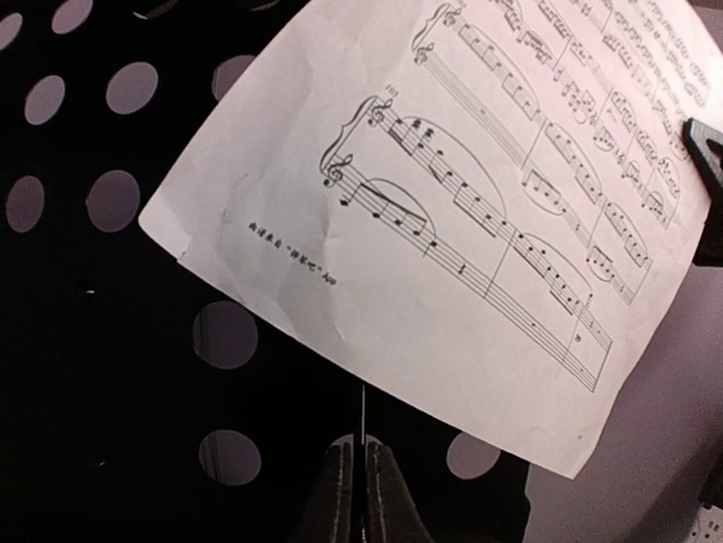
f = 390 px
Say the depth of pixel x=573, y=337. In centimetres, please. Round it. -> 14
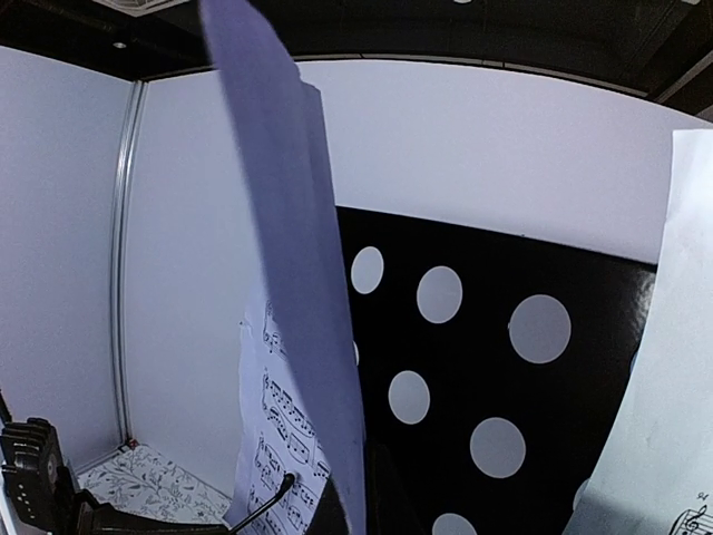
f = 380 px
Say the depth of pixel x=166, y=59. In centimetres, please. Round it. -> 319
